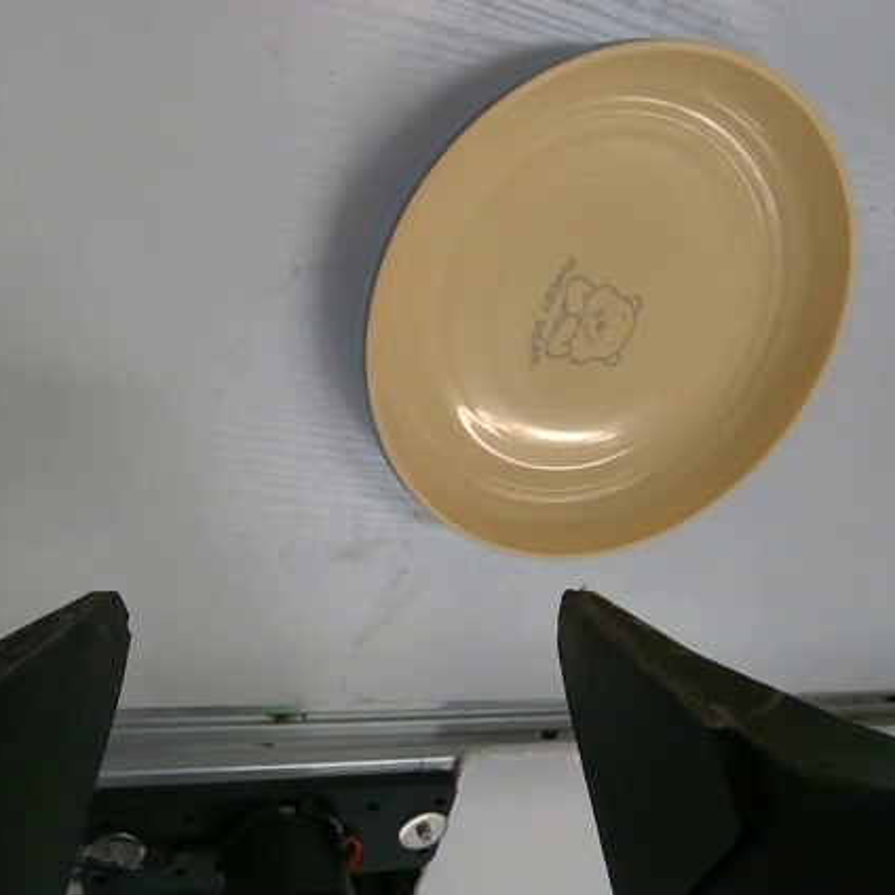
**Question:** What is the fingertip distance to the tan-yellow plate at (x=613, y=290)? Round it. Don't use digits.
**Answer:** twenty-four centimetres

